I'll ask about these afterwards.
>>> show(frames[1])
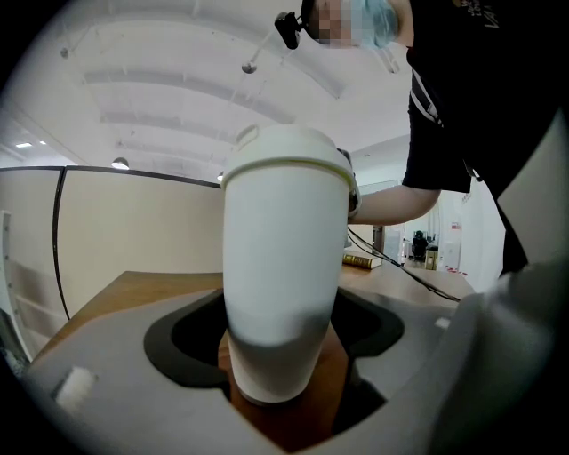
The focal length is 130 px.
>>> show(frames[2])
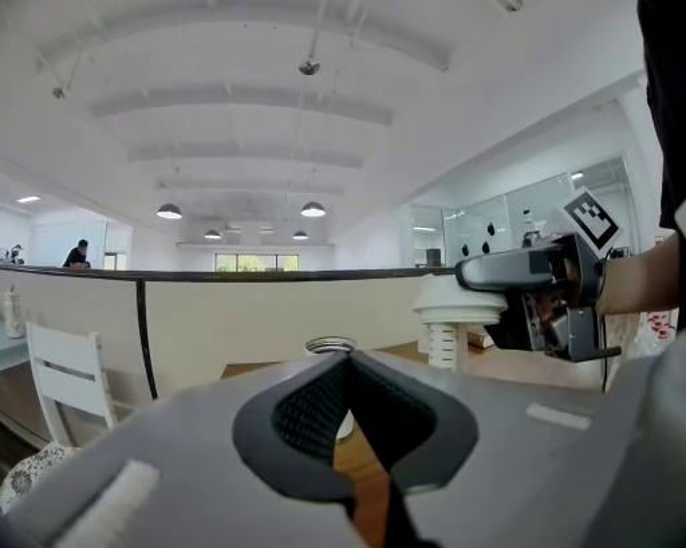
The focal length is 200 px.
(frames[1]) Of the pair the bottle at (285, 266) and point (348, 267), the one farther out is point (348, 267).
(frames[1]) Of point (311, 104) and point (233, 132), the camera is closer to point (311, 104).
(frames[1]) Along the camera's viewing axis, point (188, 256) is 0.332 m out.
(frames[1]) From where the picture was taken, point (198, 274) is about 0.340 m away.
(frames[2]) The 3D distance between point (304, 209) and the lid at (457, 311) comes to 4.219 m.
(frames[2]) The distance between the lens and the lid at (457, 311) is 0.147 m.
